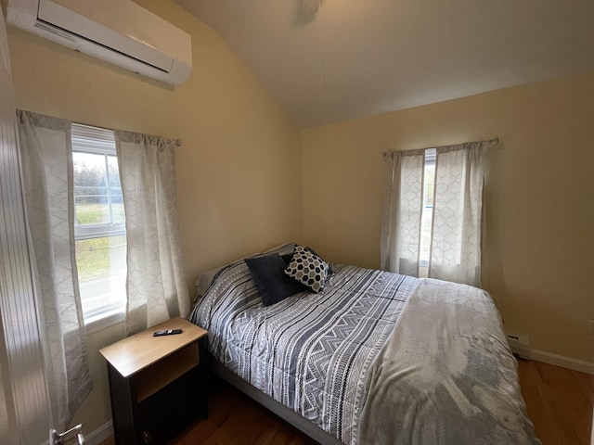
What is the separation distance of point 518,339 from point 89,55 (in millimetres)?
3890

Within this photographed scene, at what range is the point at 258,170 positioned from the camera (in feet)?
8.39

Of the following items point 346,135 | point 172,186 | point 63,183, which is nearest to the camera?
point 63,183

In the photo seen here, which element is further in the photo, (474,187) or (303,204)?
(303,204)

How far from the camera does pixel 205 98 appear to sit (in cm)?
199

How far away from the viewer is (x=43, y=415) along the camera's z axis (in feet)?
1.56

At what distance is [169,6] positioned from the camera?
5.55ft

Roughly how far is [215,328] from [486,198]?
2.62m

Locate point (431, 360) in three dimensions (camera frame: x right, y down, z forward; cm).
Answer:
(64, 66, 112)

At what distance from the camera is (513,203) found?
2.13 meters

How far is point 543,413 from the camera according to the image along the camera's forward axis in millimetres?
1585

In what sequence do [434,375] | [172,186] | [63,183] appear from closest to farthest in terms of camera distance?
[434,375] < [63,183] < [172,186]

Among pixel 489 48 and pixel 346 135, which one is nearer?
pixel 489 48

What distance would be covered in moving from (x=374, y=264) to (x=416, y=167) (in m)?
1.20

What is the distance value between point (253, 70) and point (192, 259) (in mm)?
1997

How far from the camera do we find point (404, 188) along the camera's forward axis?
252 cm

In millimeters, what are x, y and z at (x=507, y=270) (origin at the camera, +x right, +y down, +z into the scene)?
(1976, 449, 2199)

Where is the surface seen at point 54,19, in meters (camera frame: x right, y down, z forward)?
(-1.14, -0.96, 1.10)

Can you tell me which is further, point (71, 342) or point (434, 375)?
point (71, 342)

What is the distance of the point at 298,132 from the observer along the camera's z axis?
3207 mm

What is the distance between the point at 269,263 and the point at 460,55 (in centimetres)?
233

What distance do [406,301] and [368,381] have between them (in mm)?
850

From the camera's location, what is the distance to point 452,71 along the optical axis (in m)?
2.05
